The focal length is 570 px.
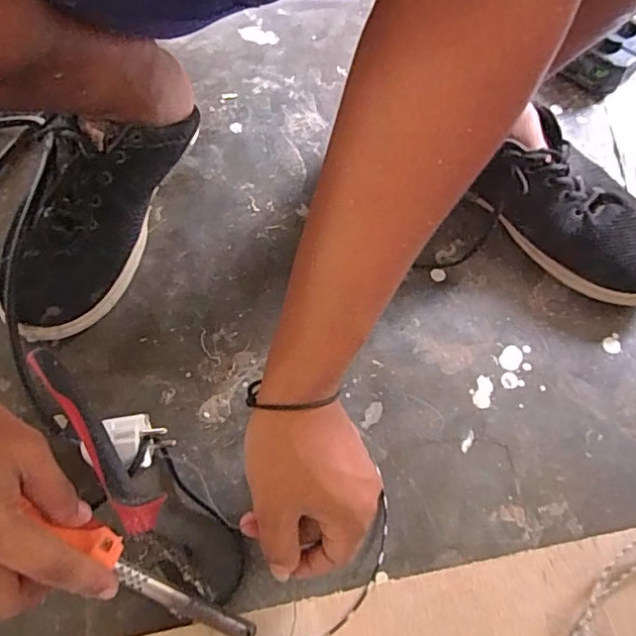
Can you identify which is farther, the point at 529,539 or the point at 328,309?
the point at 529,539

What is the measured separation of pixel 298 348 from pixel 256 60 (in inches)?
16.65

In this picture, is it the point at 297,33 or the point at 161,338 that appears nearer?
the point at 161,338

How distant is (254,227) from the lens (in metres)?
0.504

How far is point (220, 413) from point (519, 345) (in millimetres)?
243

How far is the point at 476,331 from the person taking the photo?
466 mm

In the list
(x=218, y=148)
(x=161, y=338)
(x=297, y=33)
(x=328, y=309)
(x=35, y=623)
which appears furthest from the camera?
(x=297, y=33)

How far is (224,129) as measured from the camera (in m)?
0.554

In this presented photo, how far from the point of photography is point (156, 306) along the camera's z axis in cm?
46.3

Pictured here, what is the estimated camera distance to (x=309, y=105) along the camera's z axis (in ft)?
1.892

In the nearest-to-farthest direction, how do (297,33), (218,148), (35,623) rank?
(35,623) < (218,148) < (297,33)

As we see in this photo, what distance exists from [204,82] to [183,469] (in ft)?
1.293

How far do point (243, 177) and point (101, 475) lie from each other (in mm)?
293

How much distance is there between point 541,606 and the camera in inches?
13.97

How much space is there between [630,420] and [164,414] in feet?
1.155

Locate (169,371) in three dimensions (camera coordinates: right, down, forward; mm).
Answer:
(-116, 41, 439)

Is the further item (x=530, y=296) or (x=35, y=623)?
(x=530, y=296)

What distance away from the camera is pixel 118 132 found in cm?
43.1

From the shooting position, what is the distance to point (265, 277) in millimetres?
479

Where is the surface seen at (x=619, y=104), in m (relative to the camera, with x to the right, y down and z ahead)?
(0.301, -0.214, 0.590)

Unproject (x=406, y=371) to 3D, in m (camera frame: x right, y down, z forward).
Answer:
(0.069, 0.042, 0.448)

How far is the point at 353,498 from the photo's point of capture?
308 mm

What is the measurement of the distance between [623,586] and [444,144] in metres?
0.305
